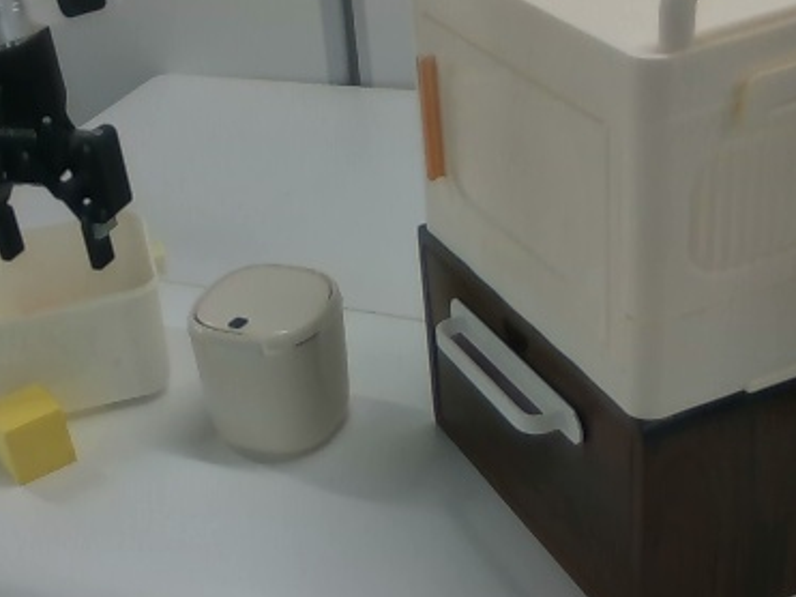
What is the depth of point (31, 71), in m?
0.849
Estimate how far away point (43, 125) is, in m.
0.876
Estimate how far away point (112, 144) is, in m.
0.882
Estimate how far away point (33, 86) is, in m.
0.854
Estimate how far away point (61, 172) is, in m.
0.901
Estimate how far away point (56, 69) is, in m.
0.871
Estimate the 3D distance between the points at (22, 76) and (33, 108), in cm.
2.3
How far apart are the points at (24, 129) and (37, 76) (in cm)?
4.4
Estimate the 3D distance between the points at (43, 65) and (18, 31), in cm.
3.5
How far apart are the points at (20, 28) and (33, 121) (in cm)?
6.8
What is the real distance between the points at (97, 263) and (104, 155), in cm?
8.4
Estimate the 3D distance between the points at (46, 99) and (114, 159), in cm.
6.0
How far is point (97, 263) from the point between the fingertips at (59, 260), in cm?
4.5
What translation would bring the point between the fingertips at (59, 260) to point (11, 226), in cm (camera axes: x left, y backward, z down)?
3.6, -0.8, -2.6
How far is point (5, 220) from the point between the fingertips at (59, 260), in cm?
4.9
